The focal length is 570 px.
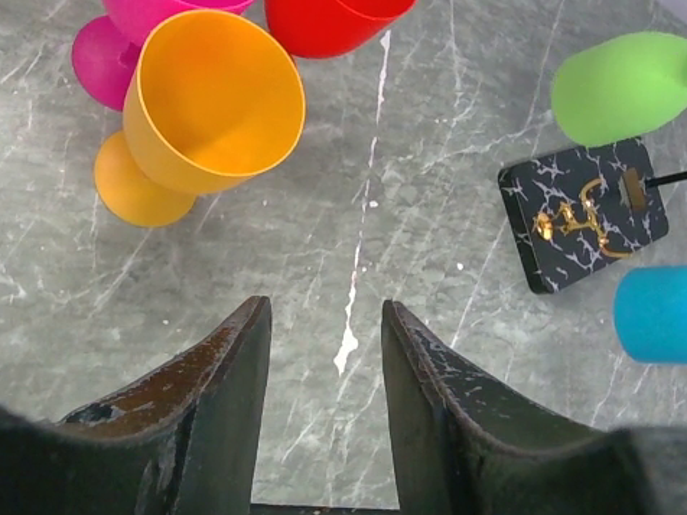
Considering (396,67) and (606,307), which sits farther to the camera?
(606,307)

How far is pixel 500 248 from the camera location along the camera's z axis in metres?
0.585

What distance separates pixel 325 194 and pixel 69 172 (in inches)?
7.88

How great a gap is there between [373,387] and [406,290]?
0.290ft

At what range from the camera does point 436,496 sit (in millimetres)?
87

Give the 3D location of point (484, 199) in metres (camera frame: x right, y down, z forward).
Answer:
(0.144, -0.059, 0.581)

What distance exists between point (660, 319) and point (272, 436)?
1.014ft

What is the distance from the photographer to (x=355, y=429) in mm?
472

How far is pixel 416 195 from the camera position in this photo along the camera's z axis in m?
0.535

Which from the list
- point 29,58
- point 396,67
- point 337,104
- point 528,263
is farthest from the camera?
point 528,263

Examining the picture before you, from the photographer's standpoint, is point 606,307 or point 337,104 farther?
point 606,307

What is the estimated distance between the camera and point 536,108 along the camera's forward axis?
2.110 ft

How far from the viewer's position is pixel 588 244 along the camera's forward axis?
630mm

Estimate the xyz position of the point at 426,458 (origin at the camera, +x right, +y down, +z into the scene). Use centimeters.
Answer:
(1.3, 3.3, 9.3)

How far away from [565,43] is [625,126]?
0.304m

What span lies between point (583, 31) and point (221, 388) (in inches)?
30.16

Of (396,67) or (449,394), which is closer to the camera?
(449,394)

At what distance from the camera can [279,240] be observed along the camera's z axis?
0.454 m

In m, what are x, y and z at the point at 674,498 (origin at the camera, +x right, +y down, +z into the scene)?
(0.021, 0.015, 0.036)

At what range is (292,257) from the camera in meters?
0.459

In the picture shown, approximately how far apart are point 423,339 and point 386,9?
0.988 feet

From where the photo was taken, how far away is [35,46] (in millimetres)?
373

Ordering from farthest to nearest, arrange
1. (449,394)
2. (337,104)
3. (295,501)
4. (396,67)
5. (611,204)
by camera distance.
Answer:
(611,204) → (396,67) → (337,104) → (295,501) → (449,394)
